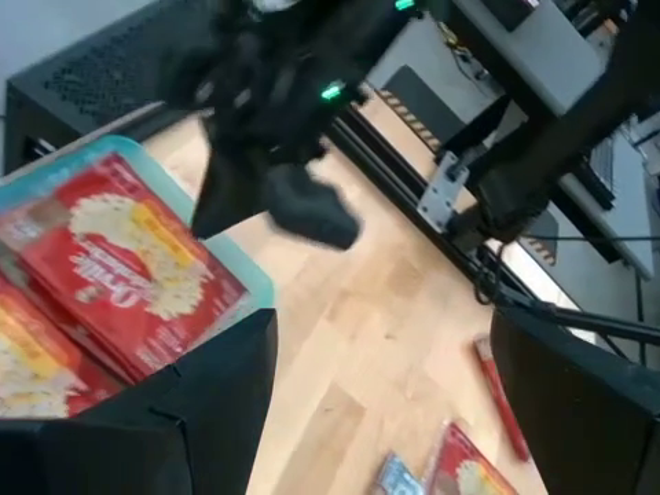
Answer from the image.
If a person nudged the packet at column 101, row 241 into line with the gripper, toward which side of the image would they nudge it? right
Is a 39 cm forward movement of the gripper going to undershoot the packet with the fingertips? no
